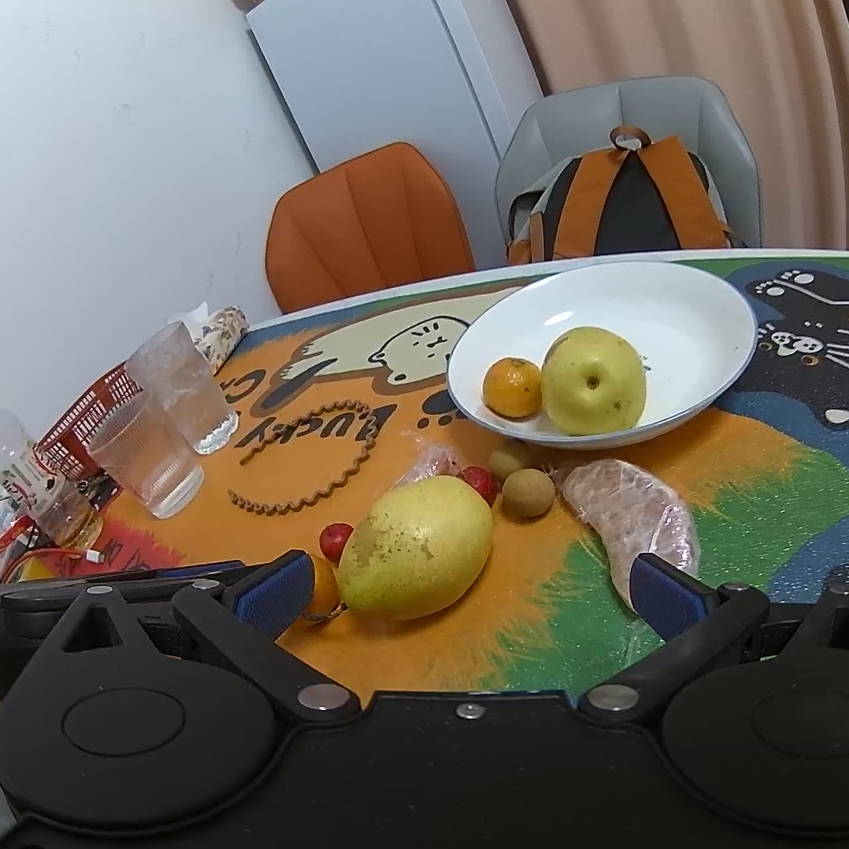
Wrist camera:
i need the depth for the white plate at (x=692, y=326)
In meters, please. That's 0.318 m.
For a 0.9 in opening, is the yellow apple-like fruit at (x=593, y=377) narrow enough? No.
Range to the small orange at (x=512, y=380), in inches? The camera is 11.8 in from the small orange at (x=512, y=380).
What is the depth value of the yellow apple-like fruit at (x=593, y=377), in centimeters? Close to 24.0 cm.
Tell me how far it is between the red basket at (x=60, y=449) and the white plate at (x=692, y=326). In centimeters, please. 74.8 cm
